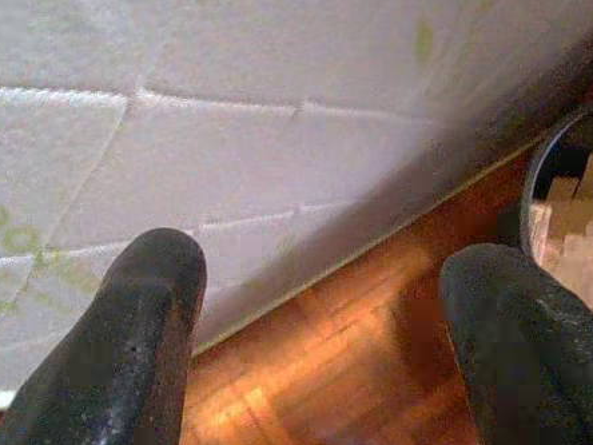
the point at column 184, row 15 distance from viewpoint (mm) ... 196
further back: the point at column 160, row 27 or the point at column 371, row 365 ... point at column 371, row 365
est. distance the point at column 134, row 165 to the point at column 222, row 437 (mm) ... 481
